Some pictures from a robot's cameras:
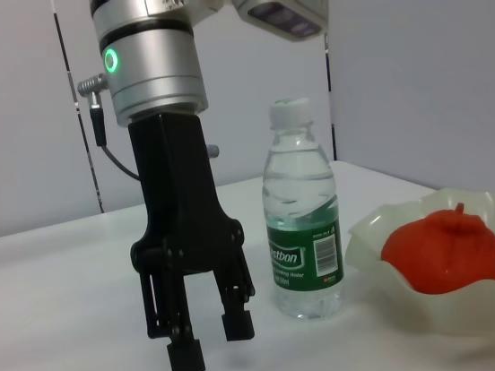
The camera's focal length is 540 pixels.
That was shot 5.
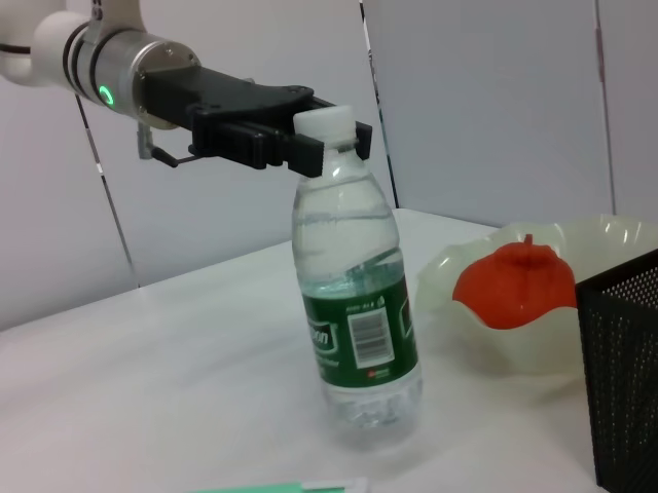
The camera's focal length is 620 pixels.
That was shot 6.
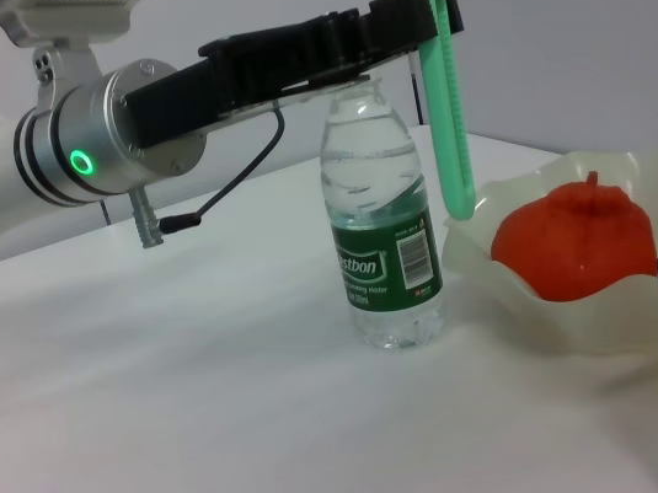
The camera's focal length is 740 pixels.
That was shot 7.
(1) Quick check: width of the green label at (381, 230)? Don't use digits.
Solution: Fifty-six millimetres
